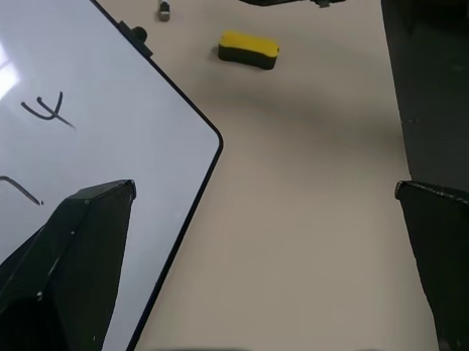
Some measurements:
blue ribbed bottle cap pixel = no blue ribbed bottle cap visible
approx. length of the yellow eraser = 2.6 inches
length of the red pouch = not in this picture
